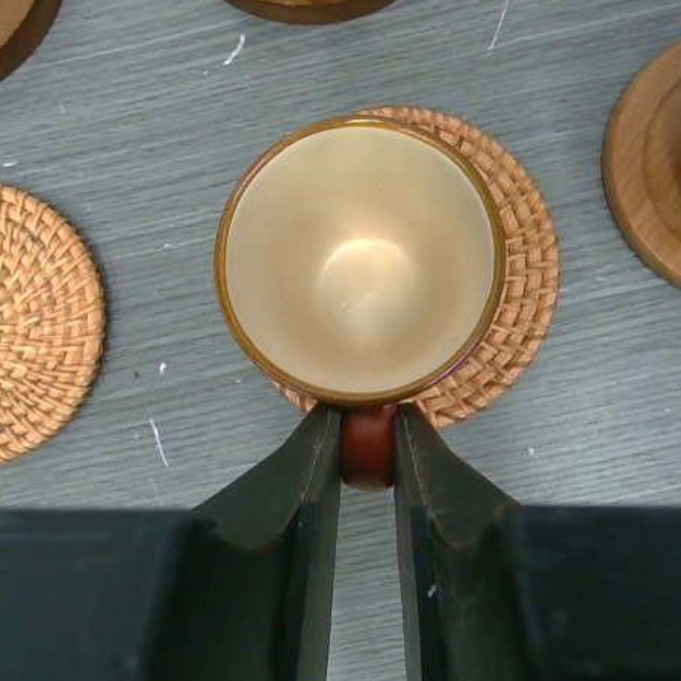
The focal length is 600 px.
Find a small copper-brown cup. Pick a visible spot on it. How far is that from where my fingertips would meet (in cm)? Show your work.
Where the fingertips would meet: pixel (367, 414), depth ~ 14.9 cm
Small copper-brown cup: pixel (359, 268), depth ~ 14.0 cm
Ahead = object depth - fingertip depth = 14.0 - 14.9 = -0.9 cm
Right of the fingertips ~ -0.2 cm
Down from the fingertips ~ -3.5 cm
Distance = sqrt(ahead**2 + right**2 + down**2) = sqrt((-0.9)**2 + (-0.2)**2 + (-3.5)**2) = 3.6 cm
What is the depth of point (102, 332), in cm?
19.5
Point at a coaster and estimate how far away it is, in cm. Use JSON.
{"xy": [2, 298], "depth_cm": 19.6}
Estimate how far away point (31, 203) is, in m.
0.197
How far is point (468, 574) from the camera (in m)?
0.047
